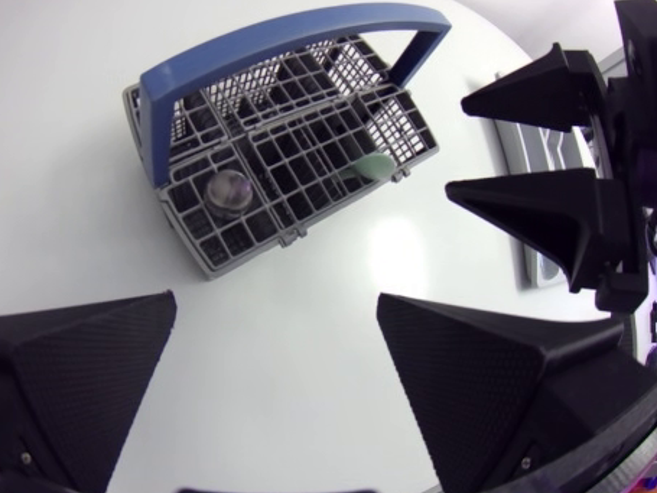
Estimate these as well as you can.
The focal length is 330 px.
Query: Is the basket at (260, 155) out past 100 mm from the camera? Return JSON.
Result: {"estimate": true}
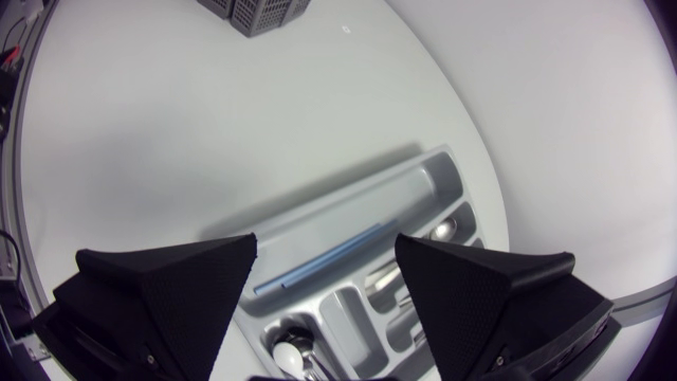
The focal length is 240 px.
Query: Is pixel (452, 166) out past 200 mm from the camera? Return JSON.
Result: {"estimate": true}
